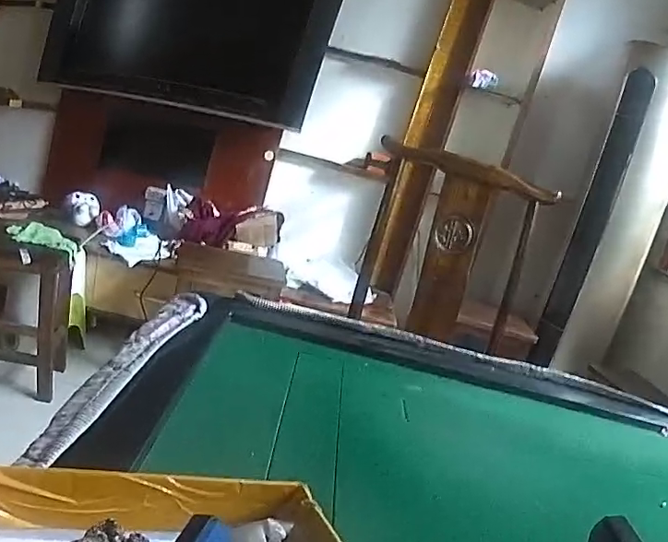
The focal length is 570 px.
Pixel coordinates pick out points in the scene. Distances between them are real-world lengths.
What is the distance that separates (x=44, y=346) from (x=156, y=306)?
55.3 cm

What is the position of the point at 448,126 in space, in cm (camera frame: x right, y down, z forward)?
(45.9, -61.1, 228.7)

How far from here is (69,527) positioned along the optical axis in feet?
0.798

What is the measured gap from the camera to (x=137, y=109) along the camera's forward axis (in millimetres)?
2358

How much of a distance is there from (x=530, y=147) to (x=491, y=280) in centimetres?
60.6

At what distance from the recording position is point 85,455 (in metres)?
0.327

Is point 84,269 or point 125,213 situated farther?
point 125,213

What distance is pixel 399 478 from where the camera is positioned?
408 millimetres

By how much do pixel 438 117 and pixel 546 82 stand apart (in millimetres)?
485

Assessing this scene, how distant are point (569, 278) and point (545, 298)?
15.5cm

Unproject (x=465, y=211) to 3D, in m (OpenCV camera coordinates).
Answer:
(0.320, -0.152, 1.377)

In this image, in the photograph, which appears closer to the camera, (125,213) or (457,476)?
(457,476)

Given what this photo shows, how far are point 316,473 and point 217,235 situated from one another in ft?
6.572

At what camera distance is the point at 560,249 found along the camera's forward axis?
2.227m

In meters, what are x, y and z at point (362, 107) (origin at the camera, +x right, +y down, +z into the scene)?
(0.106, -0.707, 2.378)

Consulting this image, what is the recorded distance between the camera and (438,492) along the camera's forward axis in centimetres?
40.0

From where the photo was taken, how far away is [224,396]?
1.518 ft

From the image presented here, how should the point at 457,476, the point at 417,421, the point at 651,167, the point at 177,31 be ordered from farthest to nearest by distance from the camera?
the point at 177,31 > the point at 651,167 > the point at 417,421 > the point at 457,476

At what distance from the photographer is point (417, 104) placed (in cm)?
230.5

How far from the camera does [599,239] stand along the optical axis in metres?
2.011

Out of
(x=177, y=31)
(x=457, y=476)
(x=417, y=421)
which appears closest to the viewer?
(x=457, y=476)

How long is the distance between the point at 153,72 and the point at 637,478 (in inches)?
90.76
